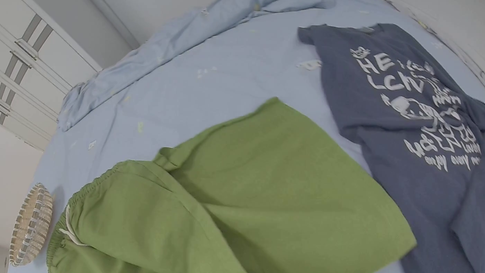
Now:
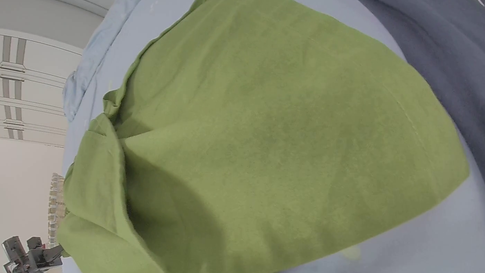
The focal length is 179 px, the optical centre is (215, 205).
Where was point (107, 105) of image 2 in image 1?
[160, 159]
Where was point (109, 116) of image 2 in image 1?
[167, 171]
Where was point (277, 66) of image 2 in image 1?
[323, 198]
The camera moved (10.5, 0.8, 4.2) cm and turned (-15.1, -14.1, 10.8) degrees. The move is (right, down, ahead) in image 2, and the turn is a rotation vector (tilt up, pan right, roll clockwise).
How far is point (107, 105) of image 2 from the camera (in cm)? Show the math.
Same point in image 1: (160, 159)
Lens distortion: too large to triangulate
Depth ≈ 19.1 cm
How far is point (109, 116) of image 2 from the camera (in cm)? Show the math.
Same point in image 1: (167, 171)
Lens distortion: too large to triangulate
Depth ≈ 18.2 cm
